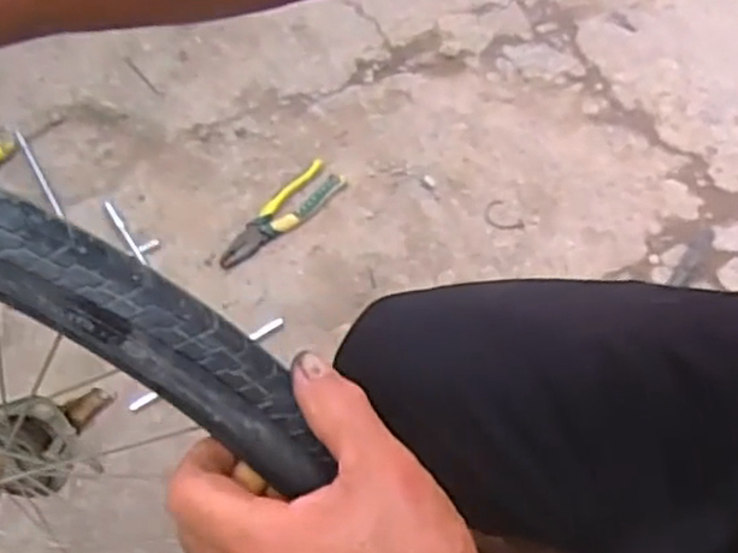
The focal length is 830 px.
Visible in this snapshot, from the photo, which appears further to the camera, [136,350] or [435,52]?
[435,52]

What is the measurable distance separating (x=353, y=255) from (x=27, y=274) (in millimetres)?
701

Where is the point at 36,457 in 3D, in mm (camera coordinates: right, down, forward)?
(-211, 115, 524)

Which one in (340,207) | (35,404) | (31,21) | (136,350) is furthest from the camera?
(340,207)

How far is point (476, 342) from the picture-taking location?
22.27 inches

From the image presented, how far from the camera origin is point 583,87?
3.863 feet

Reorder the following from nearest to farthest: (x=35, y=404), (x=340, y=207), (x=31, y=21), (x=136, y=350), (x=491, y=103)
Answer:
(x=31, y=21)
(x=136, y=350)
(x=35, y=404)
(x=340, y=207)
(x=491, y=103)

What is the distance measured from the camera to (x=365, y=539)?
0.31 meters

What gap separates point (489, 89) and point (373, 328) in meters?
0.66

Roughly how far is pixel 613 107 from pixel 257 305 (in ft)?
1.87

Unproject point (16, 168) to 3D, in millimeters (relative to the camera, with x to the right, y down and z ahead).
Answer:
(-479, -146, 1119)

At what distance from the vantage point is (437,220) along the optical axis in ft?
3.40

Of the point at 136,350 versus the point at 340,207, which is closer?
the point at 136,350

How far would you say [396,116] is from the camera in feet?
3.85

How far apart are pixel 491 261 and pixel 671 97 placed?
0.39m

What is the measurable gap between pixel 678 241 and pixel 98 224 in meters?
0.72

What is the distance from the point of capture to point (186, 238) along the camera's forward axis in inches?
40.98

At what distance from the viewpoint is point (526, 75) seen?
1.20m

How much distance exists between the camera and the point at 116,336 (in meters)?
0.33

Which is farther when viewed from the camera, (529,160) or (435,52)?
(435,52)

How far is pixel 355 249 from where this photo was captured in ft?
3.33

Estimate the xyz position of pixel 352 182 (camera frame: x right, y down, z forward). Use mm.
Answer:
(-22, -123, 1080)

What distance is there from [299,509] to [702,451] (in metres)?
0.28
